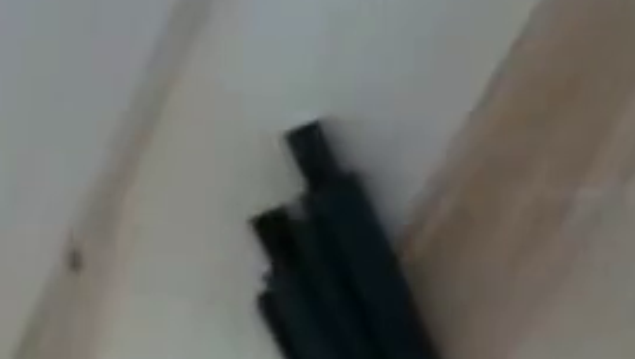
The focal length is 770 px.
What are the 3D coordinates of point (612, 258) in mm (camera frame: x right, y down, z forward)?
(50, 13, 123)

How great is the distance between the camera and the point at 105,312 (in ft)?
0.46

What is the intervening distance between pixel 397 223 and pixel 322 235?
0.042 feet

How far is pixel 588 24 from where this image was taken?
4.62 inches

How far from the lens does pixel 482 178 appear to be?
0.12 meters

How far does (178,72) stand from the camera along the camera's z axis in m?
0.13

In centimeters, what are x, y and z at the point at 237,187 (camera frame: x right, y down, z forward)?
(-1.3, 0.2, 13.2)

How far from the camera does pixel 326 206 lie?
0.13m

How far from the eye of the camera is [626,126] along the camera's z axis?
119 mm

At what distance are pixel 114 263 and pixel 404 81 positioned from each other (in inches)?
2.34

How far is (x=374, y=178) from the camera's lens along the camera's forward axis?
12.7 centimetres

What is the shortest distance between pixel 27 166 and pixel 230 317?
0.138ft

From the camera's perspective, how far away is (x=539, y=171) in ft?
0.40

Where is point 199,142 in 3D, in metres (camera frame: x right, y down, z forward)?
(-0.019, -0.006, 0.132)

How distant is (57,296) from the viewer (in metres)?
0.14

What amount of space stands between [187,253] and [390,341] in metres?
0.04

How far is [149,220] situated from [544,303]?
2.71 inches
